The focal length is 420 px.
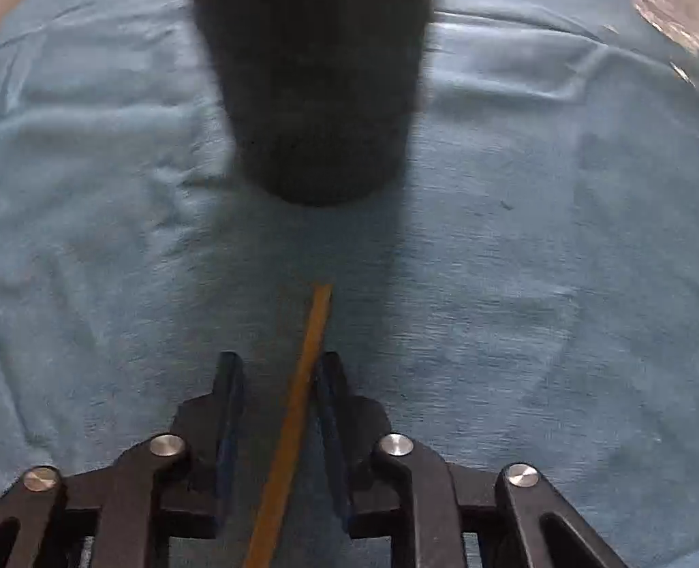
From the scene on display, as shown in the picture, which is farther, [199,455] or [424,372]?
[424,372]

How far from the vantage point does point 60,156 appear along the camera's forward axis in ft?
0.540

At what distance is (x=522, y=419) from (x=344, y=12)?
12.6cm

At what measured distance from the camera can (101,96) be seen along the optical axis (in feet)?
0.594

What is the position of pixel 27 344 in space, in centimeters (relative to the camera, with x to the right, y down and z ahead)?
(-12.5, 2.7, 12.8)

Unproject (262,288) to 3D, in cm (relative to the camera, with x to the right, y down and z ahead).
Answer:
(-2.9, 0.2, 14.0)

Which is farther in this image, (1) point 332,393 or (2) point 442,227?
(2) point 442,227

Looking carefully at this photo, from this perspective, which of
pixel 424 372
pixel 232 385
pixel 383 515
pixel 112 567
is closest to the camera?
pixel 112 567

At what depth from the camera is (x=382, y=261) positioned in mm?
145

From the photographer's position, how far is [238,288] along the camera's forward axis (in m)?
0.140

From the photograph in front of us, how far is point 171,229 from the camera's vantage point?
5.85 inches

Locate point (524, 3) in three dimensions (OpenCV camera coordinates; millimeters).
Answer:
(127, -179, 215)

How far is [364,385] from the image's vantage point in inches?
5.06

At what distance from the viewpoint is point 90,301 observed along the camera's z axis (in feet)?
0.447

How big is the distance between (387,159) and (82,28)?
25.6 centimetres

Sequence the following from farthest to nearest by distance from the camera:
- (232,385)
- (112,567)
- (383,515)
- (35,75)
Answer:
1. (35,75)
2. (232,385)
3. (383,515)
4. (112,567)

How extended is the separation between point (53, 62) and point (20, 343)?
20.2 cm

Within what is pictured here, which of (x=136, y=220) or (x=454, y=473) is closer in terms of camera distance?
(x=454, y=473)

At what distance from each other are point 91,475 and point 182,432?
0.076ft

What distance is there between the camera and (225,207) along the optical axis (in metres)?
0.153

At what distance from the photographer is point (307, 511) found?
112 millimetres

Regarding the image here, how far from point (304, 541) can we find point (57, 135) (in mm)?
219

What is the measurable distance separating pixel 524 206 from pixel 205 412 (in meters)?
0.136
